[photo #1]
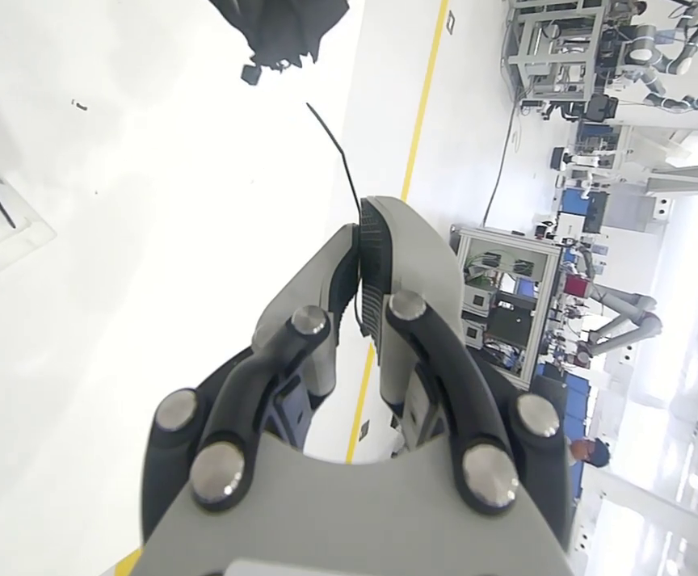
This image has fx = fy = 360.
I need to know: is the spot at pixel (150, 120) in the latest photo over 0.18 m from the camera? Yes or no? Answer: Yes.
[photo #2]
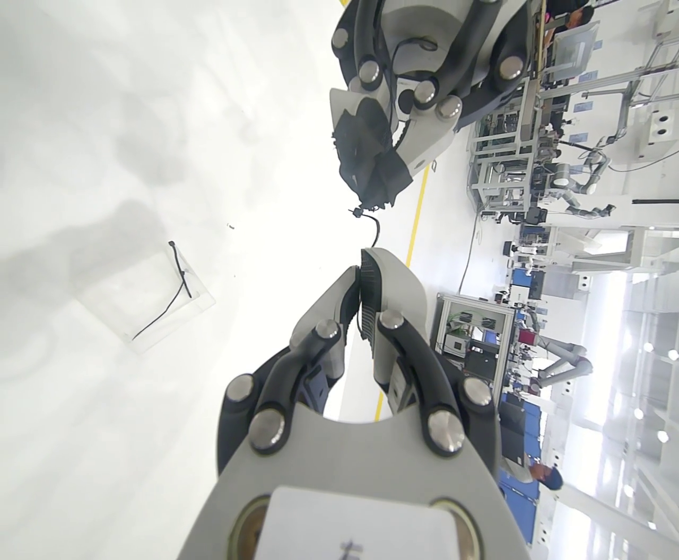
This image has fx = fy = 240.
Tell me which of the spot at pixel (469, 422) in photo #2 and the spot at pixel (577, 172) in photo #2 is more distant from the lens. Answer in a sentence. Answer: Between the spot at pixel (469, 422) in photo #2 and the spot at pixel (577, 172) in photo #2, the more distant from the lens is the spot at pixel (577, 172) in photo #2.
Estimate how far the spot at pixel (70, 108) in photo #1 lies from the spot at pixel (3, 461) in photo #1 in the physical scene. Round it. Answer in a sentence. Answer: The Euclidean distance from the spot at pixel (3, 461) in photo #1 to the spot at pixel (70, 108) in photo #1 measures 0.3 m.
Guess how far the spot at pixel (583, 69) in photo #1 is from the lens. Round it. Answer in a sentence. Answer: The spot at pixel (583, 69) in photo #1 has a depth from the camera of 3.3 m.
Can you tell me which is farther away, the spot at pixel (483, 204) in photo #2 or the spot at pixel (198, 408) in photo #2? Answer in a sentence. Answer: In terms of distance to the camera, between the spot at pixel (483, 204) in photo #2 and the spot at pixel (198, 408) in photo #2 the larger belongs to the spot at pixel (483, 204) in photo #2.
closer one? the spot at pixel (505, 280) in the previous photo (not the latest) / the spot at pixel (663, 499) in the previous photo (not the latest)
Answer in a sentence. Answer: The nearer to the camera, of the spot at pixel (505, 280) in the previous photo (not the latest) and the spot at pixel (663, 499) in the previous photo (not the latest), is the spot at pixel (505, 280) in the previous photo (not the latest).
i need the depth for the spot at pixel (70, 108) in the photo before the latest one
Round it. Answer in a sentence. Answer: As far as I can tell, the spot at pixel (70, 108) in the photo before the latest one is 0.3 m from the camera.
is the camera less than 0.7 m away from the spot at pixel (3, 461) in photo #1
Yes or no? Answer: Yes.
